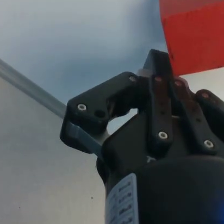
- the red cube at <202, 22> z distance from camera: 19 centimetres
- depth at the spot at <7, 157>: 41 centimetres
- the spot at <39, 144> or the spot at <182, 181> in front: the spot at <182, 181>
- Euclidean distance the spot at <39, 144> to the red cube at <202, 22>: 26 centimetres
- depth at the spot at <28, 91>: 33 centimetres
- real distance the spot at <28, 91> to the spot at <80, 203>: 22 centimetres
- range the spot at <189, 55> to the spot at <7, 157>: 28 centimetres
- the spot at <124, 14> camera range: 27 centimetres
